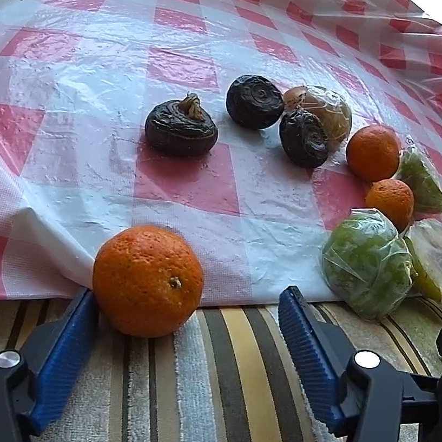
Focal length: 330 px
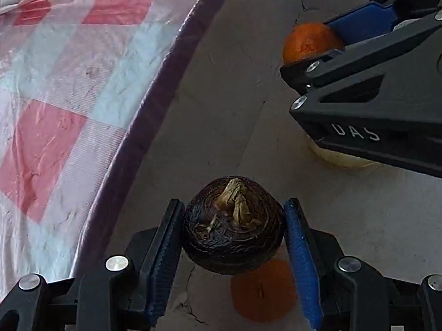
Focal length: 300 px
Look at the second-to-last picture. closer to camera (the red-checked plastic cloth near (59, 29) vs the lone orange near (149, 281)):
the lone orange
